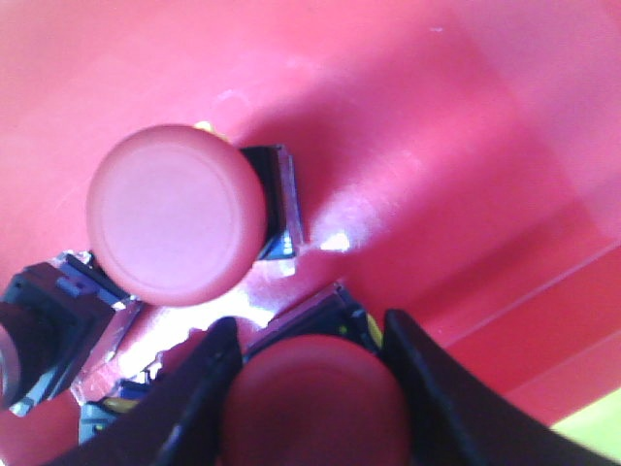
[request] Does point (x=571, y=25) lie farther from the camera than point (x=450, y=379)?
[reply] yes
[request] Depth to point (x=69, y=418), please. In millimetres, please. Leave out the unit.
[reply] 179
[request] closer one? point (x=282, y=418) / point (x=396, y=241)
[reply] point (x=282, y=418)
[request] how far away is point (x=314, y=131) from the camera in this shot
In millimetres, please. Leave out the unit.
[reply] 163
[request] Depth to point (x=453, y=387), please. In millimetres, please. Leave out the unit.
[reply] 80
